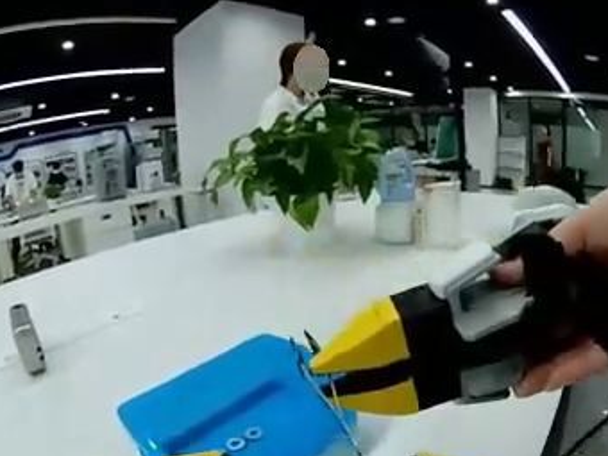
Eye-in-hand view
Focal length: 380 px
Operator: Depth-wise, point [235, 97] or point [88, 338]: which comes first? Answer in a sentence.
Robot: When point [235, 97] and point [88, 338] are compared by distance to the camera, the closer is point [88, 338].
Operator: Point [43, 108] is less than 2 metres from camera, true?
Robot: No
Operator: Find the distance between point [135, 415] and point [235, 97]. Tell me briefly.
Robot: The straight-line distance between point [135, 415] and point [235, 97] is 2.94 metres.
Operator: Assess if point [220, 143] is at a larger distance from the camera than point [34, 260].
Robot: No
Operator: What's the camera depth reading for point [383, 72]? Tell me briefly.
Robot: From the lens, point [383, 72] is about 4.52 metres away.
